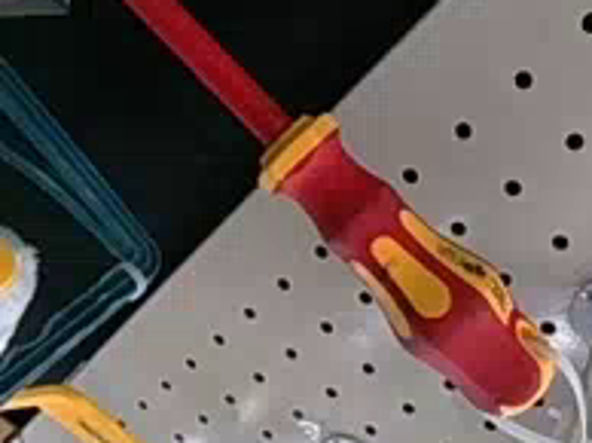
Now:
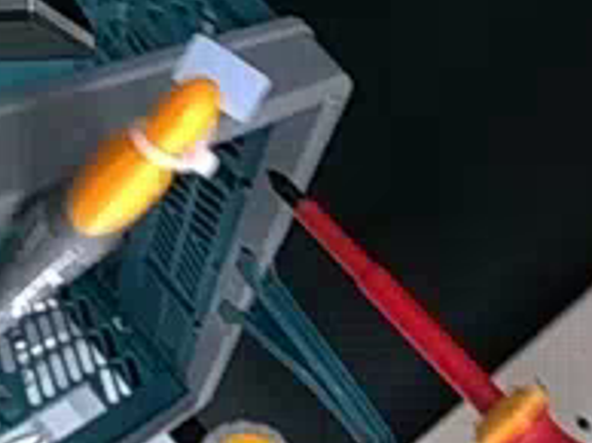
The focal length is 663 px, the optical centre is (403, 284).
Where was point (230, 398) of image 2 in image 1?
out of view
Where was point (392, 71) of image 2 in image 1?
out of view
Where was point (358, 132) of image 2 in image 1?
out of view
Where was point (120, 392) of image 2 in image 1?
out of view
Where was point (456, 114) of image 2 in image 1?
out of view
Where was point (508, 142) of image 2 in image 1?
out of view
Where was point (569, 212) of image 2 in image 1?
out of view
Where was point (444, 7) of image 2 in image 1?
out of view
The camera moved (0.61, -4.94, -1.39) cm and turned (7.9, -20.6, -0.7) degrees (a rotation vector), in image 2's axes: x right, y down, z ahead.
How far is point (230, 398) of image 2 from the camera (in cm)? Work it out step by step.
Match in image 1: out of view, so can't triangulate
Estimated depth ~ 53.9 cm
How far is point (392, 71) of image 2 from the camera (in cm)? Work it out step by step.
Match in image 1: out of view, so can't triangulate
Estimated depth ~ 32.6 cm
